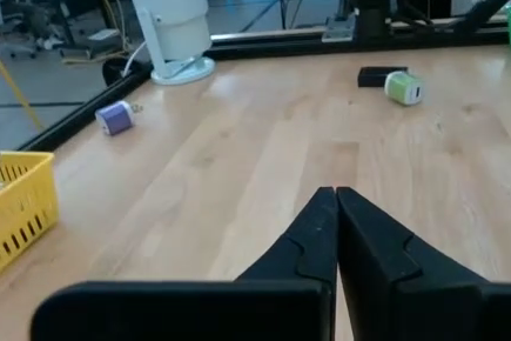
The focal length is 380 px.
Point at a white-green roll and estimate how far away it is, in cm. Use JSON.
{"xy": [404, 89], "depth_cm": 42.1}
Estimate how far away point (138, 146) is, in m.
0.42
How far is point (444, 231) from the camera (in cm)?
26.2
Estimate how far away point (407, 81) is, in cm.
42.3
